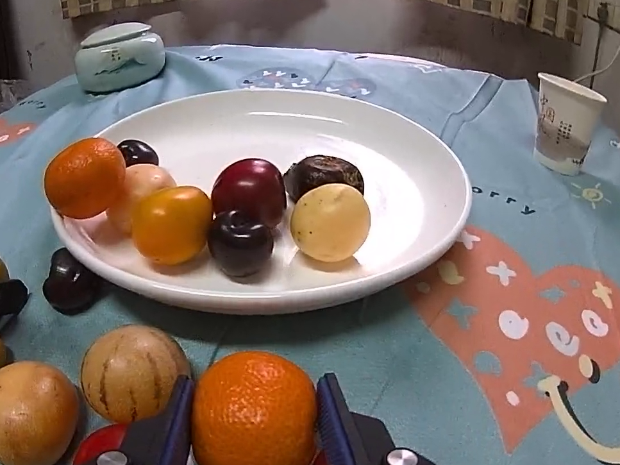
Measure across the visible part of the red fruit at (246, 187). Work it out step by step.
Physical size ≈ 3.7 cm
Endpoints: (216, 180), (286, 198)
Size in pixels = sqrt((286 - 216)^2 + (198 - 180)^2) = 72 px
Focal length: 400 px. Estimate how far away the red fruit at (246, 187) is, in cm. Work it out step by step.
Depth = focal length * physical size / size in pixels = 400 * 3.7 / 72 = 20.6 cm
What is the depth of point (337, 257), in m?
0.182
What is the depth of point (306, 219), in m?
0.178
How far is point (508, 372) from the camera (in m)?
0.148
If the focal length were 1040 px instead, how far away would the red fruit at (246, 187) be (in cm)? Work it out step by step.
Depth = focal length * physical size / size in pixels = 1040 * 3.7 / 72 = 53.4 cm
